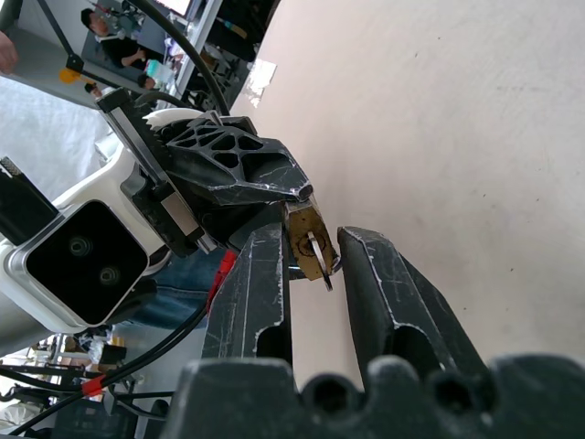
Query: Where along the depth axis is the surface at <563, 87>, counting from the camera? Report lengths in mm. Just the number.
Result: 152
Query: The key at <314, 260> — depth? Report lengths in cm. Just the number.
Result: 10.5
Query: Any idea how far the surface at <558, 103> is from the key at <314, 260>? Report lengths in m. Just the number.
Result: 0.132
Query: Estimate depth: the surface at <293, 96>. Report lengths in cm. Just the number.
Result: 40.5
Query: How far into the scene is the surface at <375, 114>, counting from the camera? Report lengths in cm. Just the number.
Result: 26.1
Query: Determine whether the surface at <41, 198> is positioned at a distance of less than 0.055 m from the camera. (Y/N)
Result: N
